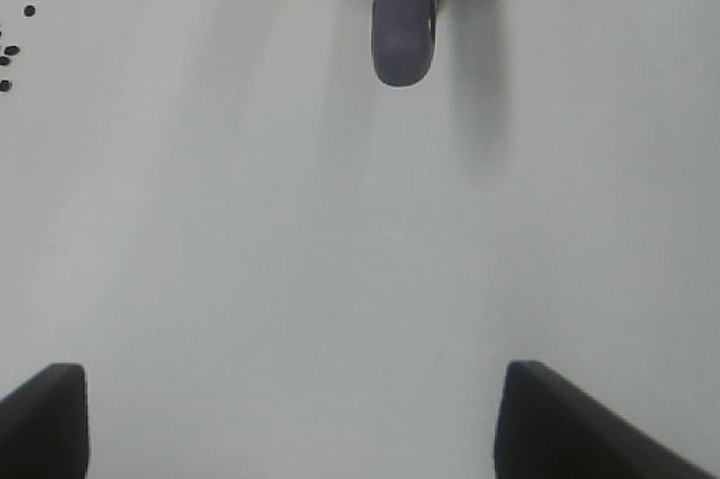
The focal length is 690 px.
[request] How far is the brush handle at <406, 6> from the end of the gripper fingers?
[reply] ~23.2 centimeters
